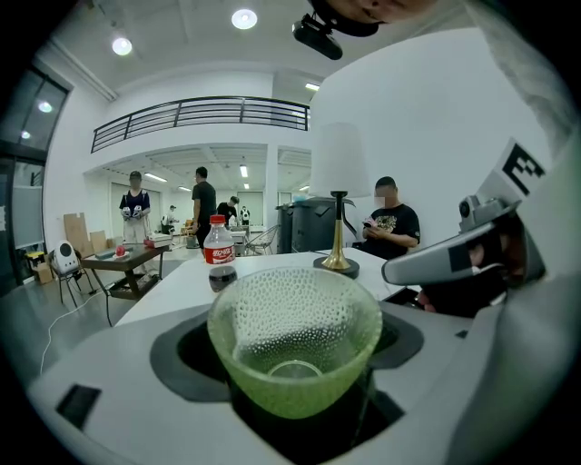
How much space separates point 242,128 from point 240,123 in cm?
21.1

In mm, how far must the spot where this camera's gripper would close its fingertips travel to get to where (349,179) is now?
255

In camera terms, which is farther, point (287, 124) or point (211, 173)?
point (211, 173)

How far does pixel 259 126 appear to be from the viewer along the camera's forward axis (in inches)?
93.62

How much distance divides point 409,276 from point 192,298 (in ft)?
1.144

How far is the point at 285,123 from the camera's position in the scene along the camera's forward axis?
8.657 feet

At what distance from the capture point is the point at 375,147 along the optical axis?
4.084ft

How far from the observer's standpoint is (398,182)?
1.055 metres

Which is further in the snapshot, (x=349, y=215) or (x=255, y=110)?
(x=255, y=110)

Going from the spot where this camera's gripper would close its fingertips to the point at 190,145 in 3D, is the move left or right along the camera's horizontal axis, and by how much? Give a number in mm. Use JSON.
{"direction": "left", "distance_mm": 2032}

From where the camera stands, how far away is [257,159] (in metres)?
3.502

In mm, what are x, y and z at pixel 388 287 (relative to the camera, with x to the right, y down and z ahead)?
(229, 125, 271)

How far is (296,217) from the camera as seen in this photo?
1496 mm

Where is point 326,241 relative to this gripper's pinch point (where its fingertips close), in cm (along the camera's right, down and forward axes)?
(33.8, 1.3, 121.7)

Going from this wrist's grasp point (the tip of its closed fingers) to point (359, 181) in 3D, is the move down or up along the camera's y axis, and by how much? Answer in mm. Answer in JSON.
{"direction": "up", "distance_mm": 168}

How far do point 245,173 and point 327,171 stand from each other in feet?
14.887

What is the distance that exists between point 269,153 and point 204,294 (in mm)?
2875

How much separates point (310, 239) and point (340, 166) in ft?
3.528

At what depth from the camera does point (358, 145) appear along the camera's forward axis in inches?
10.66

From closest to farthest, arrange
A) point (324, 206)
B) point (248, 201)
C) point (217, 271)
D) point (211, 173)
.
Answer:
point (217, 271) < point (324, 206) < point (211, 173) < point (248, 201)

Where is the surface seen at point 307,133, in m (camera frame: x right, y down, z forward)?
(0.356, -2.228, 2.634)

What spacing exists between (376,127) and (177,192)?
256.66 inches

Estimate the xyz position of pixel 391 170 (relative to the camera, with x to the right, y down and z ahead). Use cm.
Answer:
(99.5, -63.7, 111.1)

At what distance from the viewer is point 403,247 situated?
0.879 meters

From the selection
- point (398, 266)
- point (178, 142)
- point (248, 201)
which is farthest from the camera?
point (248, 201)

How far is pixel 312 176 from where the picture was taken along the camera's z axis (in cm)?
31.6

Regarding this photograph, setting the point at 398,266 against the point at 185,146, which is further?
the point at 185,146
